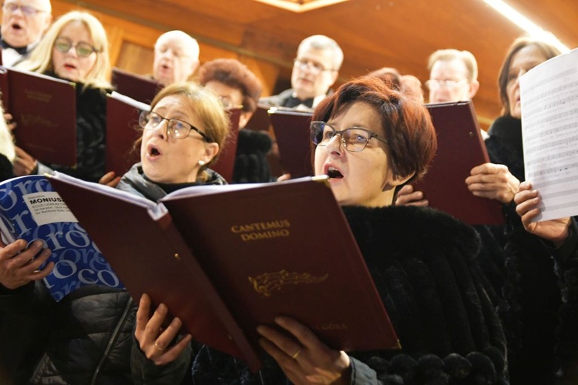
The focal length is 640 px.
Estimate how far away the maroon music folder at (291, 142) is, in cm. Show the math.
Endpoints: (291, 110), (292, 178)
Physical size ≈ 23.4 cm
Size in the image = √((292 − 291)² + (178 − 110)²) = 68 px
Depth = focal length × physical size / size in the image = 640 × 23.4 / 68 = 220.2 cm
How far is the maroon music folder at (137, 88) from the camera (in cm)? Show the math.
Endpoints: (111, 70), (163, 87)
Physical size ≈ 23.0 cm
Size in the image = √((163 − 111)² + (87 − 70)²) = 55 px
Depth = focal length × physical size / size in the image = 640 × 23.0 / 55 = 267.6 cm
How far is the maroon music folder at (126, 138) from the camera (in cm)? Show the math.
Endpoints: (131, 98), (116, 174)
Physical size ≈ 27.8 cm
Size in the image = √((131 − 116)² + (174 − 98)²) = 77 px
Depth = focal length × physical size / size in the image = 640 × 27.8 / 77 = 231.1 cm
